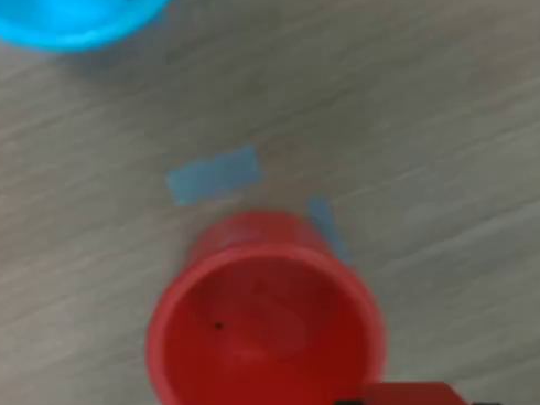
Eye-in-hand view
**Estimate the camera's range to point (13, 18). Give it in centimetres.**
About 23.6 centimetres from the camera.

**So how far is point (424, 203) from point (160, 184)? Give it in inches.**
I get 5.1 inches.

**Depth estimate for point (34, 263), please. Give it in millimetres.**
Looks like 329 millimetres.

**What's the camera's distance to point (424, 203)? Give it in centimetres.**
Estimated at 33.1 centimetres.

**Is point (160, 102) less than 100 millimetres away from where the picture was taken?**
no

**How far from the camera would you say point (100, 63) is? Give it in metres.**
0.305 metres, roughly.

